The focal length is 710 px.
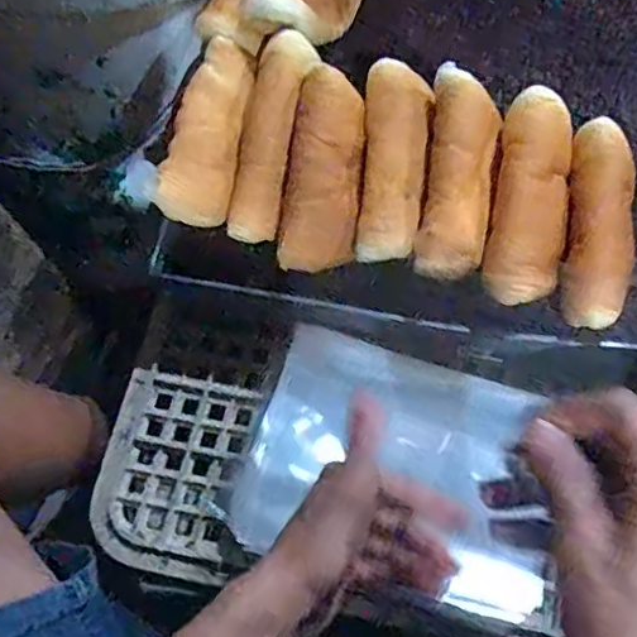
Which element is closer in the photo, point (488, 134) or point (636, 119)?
point (488, 134)

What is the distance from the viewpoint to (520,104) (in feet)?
1.62

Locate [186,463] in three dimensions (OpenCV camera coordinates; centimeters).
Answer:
(-10.1, 11.1, 55.1)

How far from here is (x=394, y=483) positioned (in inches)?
16.66

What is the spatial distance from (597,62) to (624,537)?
1.573ft

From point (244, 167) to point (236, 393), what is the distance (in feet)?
0.58

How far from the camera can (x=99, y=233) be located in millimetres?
668

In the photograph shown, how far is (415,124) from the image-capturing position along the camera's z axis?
0.51 meters

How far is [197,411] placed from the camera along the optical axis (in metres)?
0.56

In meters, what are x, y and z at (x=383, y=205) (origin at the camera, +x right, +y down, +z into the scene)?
(0.046, -0.081, 0.502)

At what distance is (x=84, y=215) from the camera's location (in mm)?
646

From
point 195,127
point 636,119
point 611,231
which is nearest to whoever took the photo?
point 611,231

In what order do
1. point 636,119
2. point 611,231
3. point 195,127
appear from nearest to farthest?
point 611,231 < point 195,127 < point 636,119

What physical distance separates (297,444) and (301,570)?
0.18 meters

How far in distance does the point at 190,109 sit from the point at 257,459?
0.27 m

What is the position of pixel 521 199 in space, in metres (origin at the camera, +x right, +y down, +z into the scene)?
(0.137, -0.081, 0.473)

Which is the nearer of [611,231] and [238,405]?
[611,231]

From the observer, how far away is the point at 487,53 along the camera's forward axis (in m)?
0.64

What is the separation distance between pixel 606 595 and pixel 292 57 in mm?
411

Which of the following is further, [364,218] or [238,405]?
[238,405]

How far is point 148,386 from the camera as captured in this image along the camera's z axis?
22.42 inches

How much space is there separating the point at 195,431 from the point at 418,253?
0.729 ft

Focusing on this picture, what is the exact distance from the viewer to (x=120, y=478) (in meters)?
0.55
